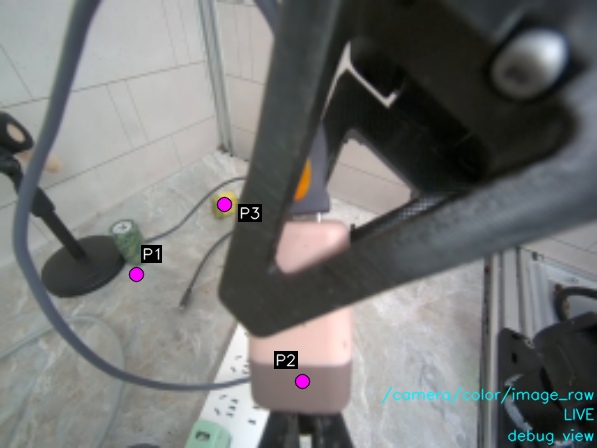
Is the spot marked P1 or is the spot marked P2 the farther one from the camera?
Between the spot marked P2 and the spot marked P1, the one that lies farther from the camera is the spot marked P1.
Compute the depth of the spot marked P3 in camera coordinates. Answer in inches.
The depth of the spot marked P3 is 19.6in.
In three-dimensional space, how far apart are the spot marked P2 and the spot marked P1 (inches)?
Measured point to point, the spot marked P2 and the spot marked P1 are 17.2in apart.
